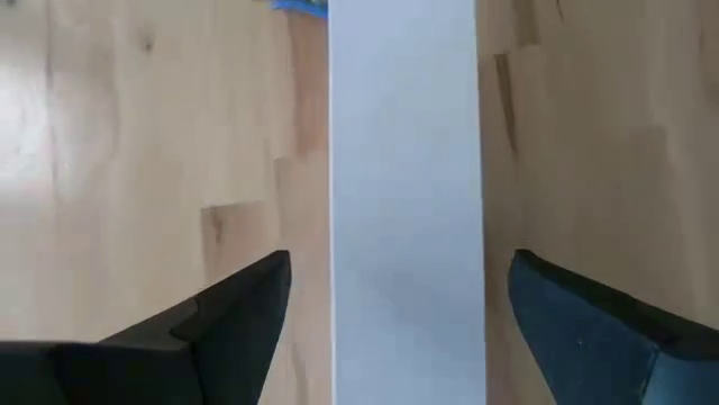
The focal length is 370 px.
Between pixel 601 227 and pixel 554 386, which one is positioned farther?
pixel 601 227

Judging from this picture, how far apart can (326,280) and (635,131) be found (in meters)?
0.156

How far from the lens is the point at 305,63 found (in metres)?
0.186

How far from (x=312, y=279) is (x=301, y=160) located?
6.0 cm

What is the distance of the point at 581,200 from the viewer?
16.2 cm

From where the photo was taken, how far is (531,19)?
6.64 inches

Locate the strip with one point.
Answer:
(406, 225)

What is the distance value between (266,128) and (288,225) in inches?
2.02

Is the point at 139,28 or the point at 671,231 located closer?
the point at 671,231

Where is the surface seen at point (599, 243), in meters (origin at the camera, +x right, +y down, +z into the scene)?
(0.105, 0.017, 0.160)

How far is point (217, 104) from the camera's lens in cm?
19.4

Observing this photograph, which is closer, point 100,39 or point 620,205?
point 620,205

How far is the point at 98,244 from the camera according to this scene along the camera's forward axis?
203 mm

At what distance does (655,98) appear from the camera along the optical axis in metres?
0.158

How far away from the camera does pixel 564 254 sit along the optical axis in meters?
0.162

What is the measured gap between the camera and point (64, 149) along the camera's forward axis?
0.687 ft

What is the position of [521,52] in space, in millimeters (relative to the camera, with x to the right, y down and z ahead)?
(74, -72, 169)

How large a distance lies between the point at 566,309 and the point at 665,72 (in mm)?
144
